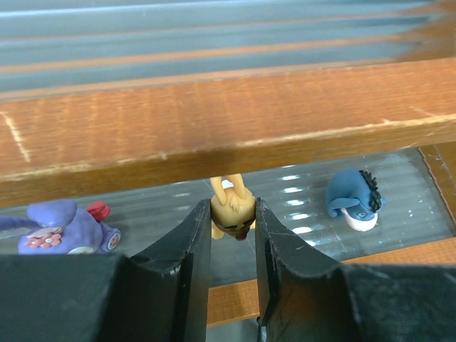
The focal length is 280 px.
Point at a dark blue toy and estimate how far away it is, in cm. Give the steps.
Position in the image: (355, 201)
Endpoints: (346, 218), (364, 171)
Span in pixels = √((364 − 346)² + (218 − 171)²) = 50 px
Real span ≈ 3.1 cm
Distance = focal length × real span ÷ span in pixels = 280 × 3.1 ÷ 50 = 17.4 cm
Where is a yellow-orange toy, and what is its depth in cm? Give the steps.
Position in the image: (231, 207)
Endpoints: (211, 207), (255, 206)
Span in pixels = √((255 − 211)² + (207 − 206)²) = 44 px
Real span ≈ 2.2 cm
Distance = focal length × real span ÷ span in pixels = 280 × 2.2 ÷ 44 = 14.0 cm
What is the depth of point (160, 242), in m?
0.090
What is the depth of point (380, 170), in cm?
23.0
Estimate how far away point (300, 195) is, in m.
0.216
